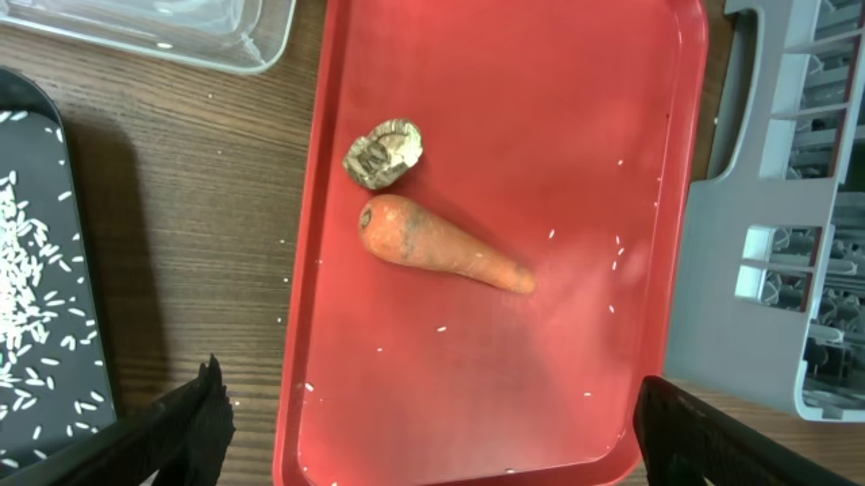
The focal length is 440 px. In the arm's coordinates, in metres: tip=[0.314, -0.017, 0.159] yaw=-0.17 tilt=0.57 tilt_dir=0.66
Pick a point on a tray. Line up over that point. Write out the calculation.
Tray: at (545, 88)
Where the gripper would land: (313, 288)
Offset right in the image: about 0.159 m
Offset up in the image: about 0.133 m
Image right, in the arm's axes = (cos(yaw), sin(yaw)) = (cos(-0.17), sin(-0.17)) = (0.986, -0.169)
Image up, in the arm's axes = (-sin(yaw), cos(yaw)) = (0.169, 0.986)
Move = offset right * image right + offset up * image up = 0.159 * (0.986, -0.169) + 0.133 * (0.169, 0.986) = (0.179, 0.104) m
Goal = tip + move = (0.314, -0.017) + (0.179, 0.104) = (0.493, 0.087) m
Length of the move = sqrt(0.179^2 + 0.104^2) = 0.207 m
Lined up already (within 0.02 m)? 0.207 >= 0.02, so no
